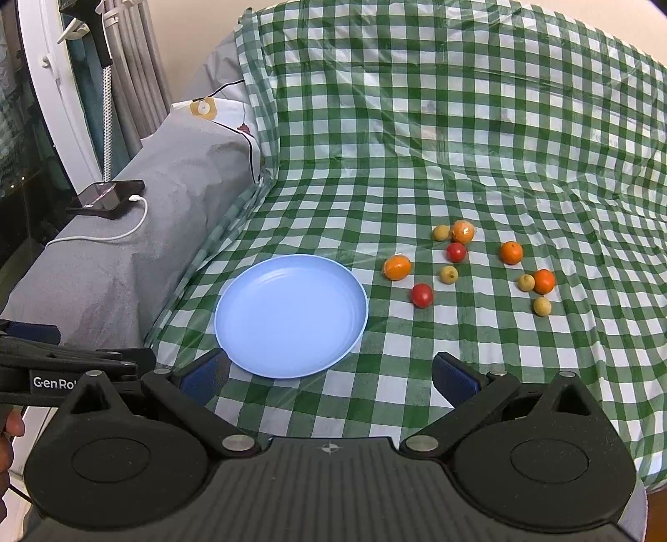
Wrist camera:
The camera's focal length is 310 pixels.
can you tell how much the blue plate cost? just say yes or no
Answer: no
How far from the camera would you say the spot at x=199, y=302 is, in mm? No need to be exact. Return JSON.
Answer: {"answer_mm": 416}
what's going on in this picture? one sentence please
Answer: a black gripper is facing a blue plate and some small red, orange and yellowish-green fruits scattered on a green and white checkered cloth.
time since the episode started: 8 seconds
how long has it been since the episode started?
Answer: it's been 8 seconds.
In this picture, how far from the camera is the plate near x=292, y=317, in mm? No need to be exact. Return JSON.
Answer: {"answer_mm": 402}
